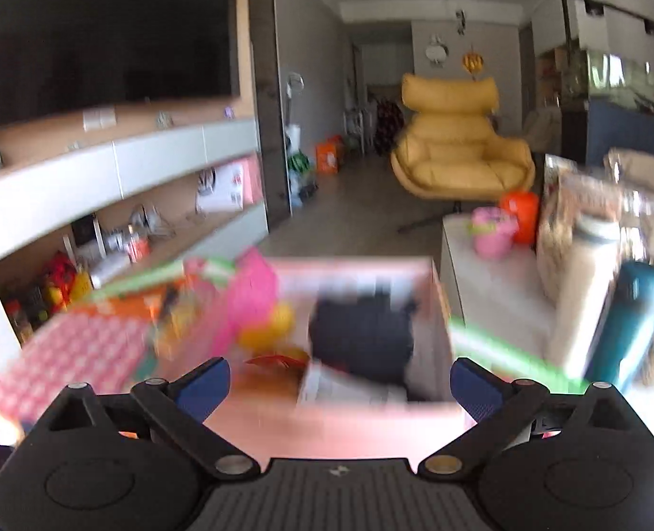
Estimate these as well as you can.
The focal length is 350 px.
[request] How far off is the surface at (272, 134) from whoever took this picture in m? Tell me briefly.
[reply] Approximately 2.33 m.
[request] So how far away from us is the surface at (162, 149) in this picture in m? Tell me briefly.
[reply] Somewhere near 1.29 m.
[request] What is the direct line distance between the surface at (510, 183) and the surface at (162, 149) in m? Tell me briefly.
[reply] Approximately 1.59 m.
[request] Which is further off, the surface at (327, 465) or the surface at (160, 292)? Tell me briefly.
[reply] My answer is the surface at (160, 292).
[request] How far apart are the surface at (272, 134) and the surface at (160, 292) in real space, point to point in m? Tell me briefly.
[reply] My estimate is 2.09 m.
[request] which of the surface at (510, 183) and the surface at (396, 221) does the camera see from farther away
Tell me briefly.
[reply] My answer is the surface at (396, 221).
